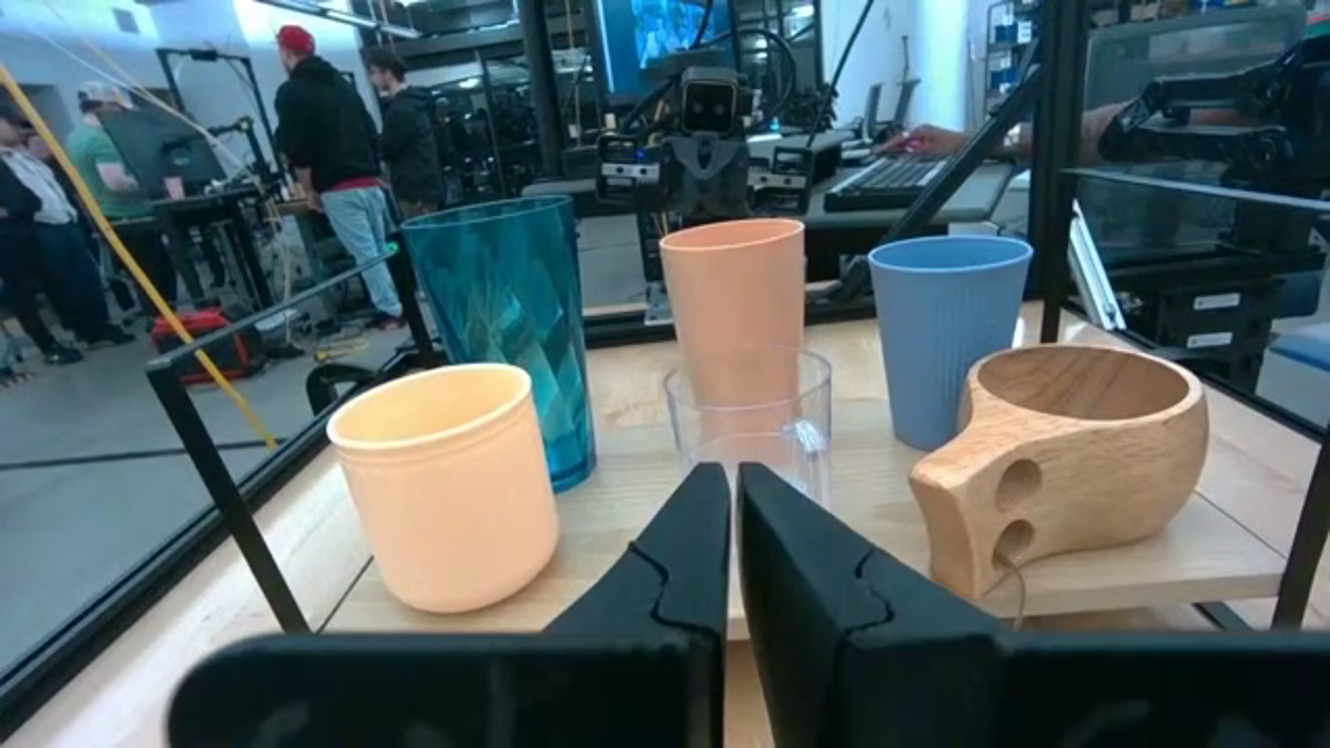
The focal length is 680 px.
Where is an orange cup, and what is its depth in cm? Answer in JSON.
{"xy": [437, 437], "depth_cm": 25.8}
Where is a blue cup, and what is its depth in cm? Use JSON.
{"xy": [948, 279], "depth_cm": 32.5}
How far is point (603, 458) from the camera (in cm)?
42.9
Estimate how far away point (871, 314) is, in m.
0.756
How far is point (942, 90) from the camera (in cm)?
396.5
